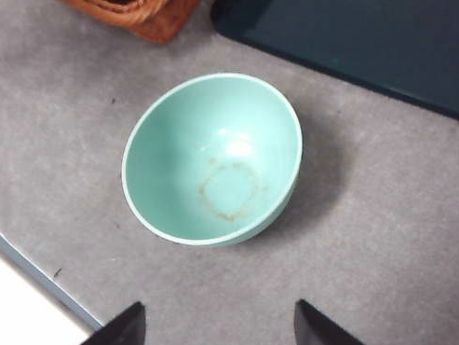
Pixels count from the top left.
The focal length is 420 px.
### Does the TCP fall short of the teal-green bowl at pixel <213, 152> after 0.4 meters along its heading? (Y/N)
N

